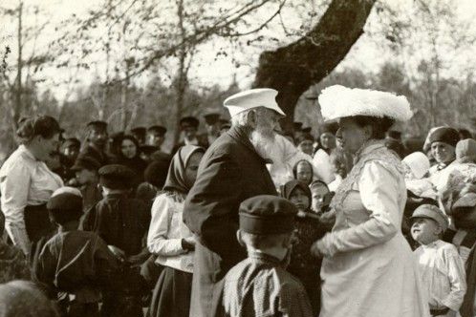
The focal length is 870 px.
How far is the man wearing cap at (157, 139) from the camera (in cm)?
1241.4
